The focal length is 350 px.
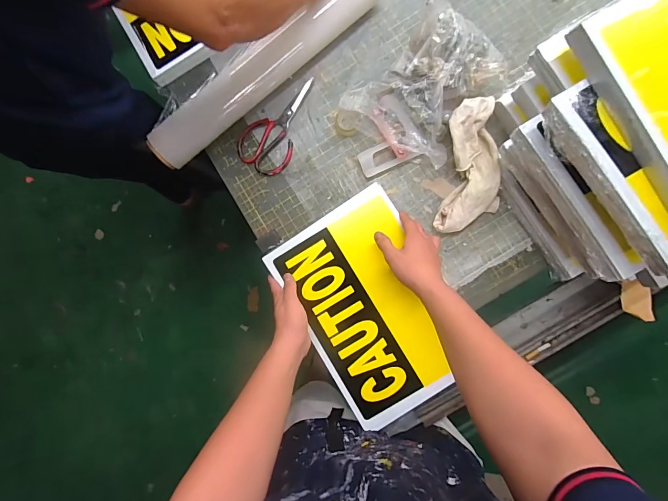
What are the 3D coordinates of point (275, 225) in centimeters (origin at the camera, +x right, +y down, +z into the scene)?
(-11.3, -4.9, 68.8)

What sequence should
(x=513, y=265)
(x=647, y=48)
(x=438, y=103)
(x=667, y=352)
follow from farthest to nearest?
(x=667, y=352) > (x=513, y=265) > (x=438, y=103) > (x=647, y=48)

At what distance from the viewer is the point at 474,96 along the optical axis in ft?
1.999

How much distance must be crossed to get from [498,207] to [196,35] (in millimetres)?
543

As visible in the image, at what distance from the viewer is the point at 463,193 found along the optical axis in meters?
0.616

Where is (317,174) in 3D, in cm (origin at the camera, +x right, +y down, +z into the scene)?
(-3.2, -14.8, 68.7)

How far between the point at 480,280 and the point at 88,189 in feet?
5.333

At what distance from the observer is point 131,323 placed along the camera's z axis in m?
1.490

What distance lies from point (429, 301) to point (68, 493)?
1.735 metres

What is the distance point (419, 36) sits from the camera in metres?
0.599

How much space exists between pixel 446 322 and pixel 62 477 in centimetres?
176.5

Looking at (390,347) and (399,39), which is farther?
(399,39)

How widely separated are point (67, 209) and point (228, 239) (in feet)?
2.411

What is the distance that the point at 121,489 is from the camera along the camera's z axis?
1.383 m

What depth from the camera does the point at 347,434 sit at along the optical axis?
0.597 m

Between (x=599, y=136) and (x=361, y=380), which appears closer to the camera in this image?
(x=599, y=136)

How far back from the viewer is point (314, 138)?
0.695 meters

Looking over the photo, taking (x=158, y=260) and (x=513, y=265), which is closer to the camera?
(x=513, y=265)

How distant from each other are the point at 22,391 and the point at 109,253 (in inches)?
30.43

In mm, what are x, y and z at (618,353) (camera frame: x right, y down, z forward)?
(1114, 404, 1397)

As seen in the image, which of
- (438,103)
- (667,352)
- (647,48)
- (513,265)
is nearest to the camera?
(647,48)

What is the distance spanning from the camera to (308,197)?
26.97 inches

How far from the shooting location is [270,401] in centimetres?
46.6
